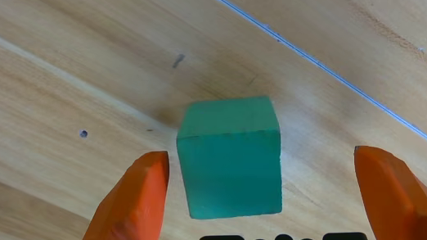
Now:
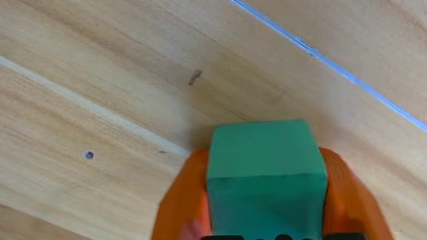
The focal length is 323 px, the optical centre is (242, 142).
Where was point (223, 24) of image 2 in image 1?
[202, 13]
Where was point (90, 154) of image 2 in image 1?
[84, 133]
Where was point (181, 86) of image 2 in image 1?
[166, 69]
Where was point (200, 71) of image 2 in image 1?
[183, 56]
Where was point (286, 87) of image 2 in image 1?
[258, 69]
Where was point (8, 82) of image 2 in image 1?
[13, 65]
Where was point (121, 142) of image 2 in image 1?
[113, 122]
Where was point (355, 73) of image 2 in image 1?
[317, 57]
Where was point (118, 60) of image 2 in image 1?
[111, 45]
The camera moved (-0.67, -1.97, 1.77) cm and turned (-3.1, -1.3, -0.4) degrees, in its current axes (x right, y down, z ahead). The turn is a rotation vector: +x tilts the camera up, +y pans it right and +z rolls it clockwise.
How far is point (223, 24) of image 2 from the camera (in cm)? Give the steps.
Match in image 1: (202, 13)
Lens distortion: small
Without the rotation = (202, 13) rotated by (3.1, 1.3, 0.4) degrees = (210, -8)
Parallax in y = -8 - 24 = -32 px
Pixels from centre = -8 - 142 = -150 px
Depth = (focal length * move down - pixels from centre * move ahead) / parallax = (323 * (-1.97) - (-150) * 1.77) / (-32) = (-636.31 - (-265.5)) / (-32) = -370.81 / (-32) = 11.6 cm
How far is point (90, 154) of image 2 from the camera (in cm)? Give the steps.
Match in image 1: (84, 133)
Lens distortion: small
Without the rotation = (84, 133) rotated by (3.1, 1.3, 0.4) degrees = (93, 115)
Parallax in y = 115 - 154 = -39 px
Pixels from centre = 115 - 142 = -27 px
Depth = (focal length * move down - pixels from centre * move ahead) / parallax = (323 * (-1.97) - (-27) * 1.77) / (-39) = (-636.31 - (-47.79)) / (-39) = -588.52 / (-39) = 15.1 cm
